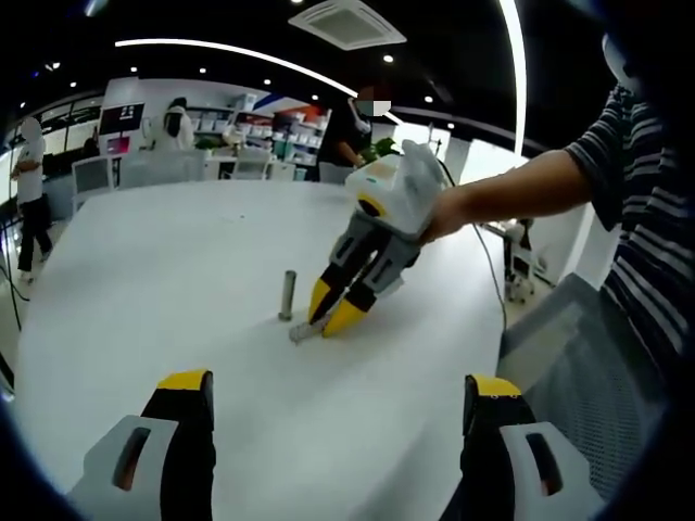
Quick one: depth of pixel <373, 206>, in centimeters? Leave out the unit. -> 18.7
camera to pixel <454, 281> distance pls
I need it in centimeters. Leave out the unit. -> 45.5
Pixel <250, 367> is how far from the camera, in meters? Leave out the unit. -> 0.177
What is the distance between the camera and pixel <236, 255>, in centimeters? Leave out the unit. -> 34.3
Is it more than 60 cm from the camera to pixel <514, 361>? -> no
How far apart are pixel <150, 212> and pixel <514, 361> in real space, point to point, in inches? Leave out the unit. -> 33.2
